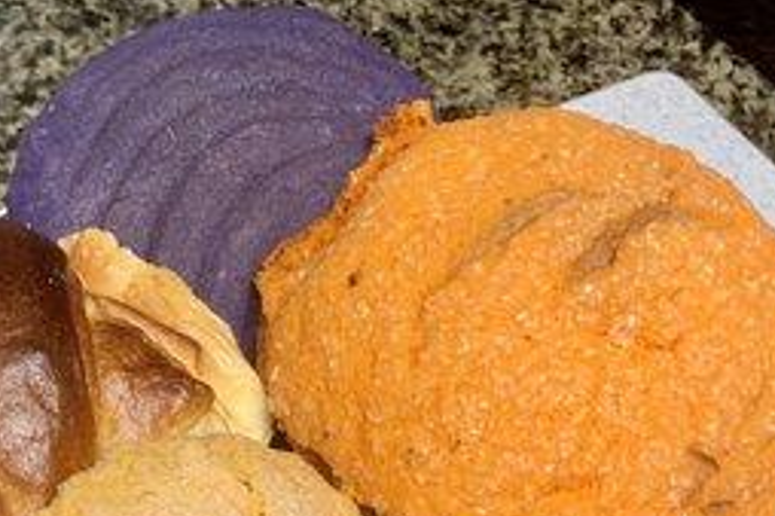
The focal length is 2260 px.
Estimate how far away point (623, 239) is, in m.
0.480
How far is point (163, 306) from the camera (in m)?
0.497
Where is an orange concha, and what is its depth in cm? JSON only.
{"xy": [547, 361], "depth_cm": 47.4}
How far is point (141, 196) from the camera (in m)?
0.579
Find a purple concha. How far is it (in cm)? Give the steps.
Pixel: (209, 141)
Edge pixels: (10, 212), (413, 74)
Size in the image = √((413 - 10)² + (212 - 74)²) = 426 px
True size ≈ 11.1 cm
Depth = focal length × true size / size in the image = 2260 × 11.1 / 426 = 58.9 cm
